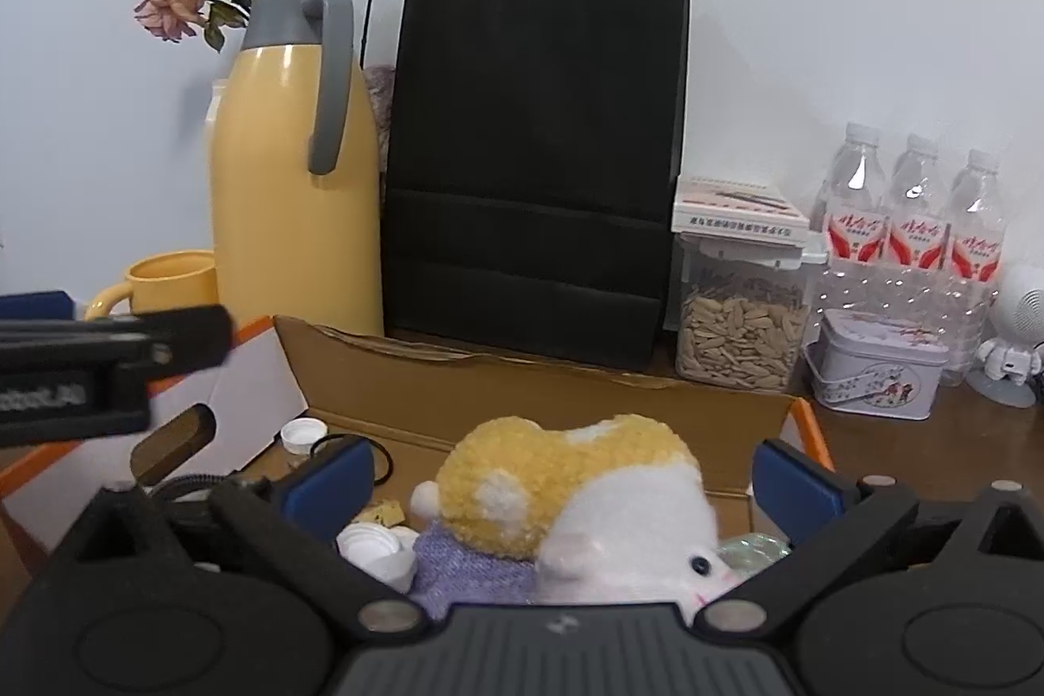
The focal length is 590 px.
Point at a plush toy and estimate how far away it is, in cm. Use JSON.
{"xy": [509, 478], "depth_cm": 21.0}
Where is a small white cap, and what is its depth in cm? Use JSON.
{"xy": [298, 435], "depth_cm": 33.1}
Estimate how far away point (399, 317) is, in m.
0.540
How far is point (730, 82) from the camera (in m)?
0.511
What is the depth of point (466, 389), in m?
0.336
